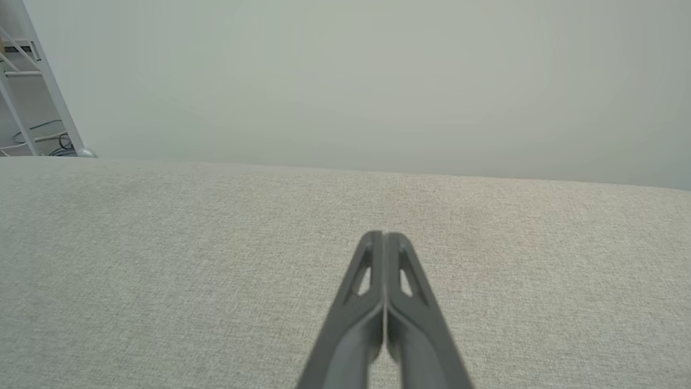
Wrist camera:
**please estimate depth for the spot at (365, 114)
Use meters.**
Depth: 0.655 m.

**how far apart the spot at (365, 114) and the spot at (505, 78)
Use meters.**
I get 0.219 m.

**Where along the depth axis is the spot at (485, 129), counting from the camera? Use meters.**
Looks like 0.620 m.

